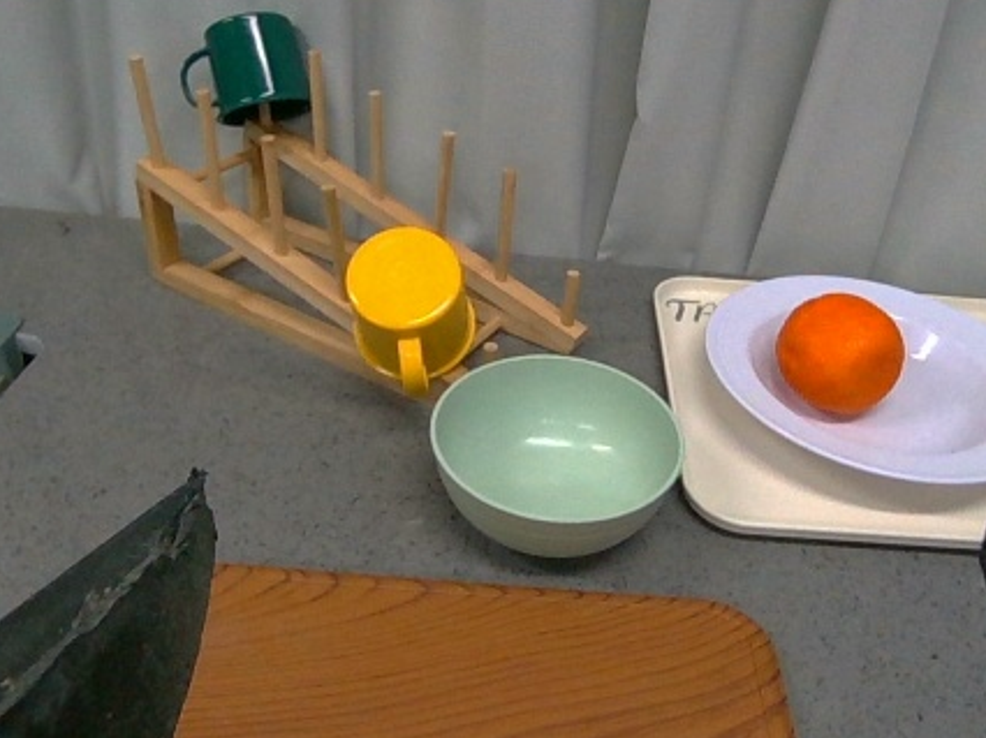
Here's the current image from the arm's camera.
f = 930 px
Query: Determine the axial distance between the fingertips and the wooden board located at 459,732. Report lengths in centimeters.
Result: About 18.0 centimeters
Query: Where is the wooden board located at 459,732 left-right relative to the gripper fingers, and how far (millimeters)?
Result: 30 millimeters to the left
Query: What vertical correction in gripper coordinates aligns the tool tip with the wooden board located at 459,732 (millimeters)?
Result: 272 millimeters down
